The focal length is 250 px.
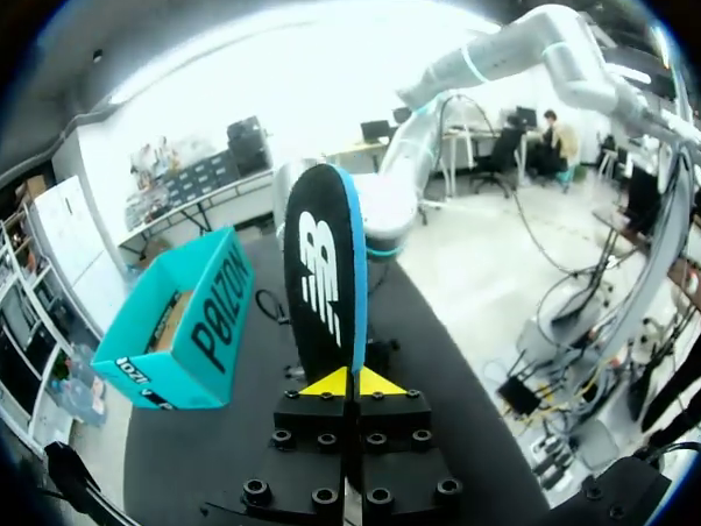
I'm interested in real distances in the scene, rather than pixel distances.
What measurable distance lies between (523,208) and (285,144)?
2853mm

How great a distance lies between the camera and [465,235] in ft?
6.605

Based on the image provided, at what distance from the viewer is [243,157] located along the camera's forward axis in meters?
2.232

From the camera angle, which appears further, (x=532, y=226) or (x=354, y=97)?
(x=354, y=97)

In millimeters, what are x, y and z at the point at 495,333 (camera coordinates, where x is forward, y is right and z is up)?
(1162, 810, -386)

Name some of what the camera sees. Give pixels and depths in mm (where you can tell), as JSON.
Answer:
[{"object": "insole", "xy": [325, 275]}, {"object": "shoebox", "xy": [185, 327], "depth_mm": 303}]

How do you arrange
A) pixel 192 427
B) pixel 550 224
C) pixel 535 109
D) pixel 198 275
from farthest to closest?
pixel 535 109, pixel 550 224, pixel 198 275, pixel 192 427

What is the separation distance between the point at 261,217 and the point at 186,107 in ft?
5.932

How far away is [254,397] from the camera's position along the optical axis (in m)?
0.348

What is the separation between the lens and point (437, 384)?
1.038 feet

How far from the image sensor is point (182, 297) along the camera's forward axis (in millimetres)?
628

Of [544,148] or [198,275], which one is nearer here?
[198,275]

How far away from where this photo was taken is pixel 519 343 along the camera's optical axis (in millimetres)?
868

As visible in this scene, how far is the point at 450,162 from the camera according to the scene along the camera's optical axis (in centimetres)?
279.6

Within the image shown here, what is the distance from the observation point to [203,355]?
0.325 metres

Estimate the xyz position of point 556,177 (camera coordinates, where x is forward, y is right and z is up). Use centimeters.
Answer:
(280.3, 334.6, 147.3)

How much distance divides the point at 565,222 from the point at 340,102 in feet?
9.579

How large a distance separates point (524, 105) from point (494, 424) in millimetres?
4654
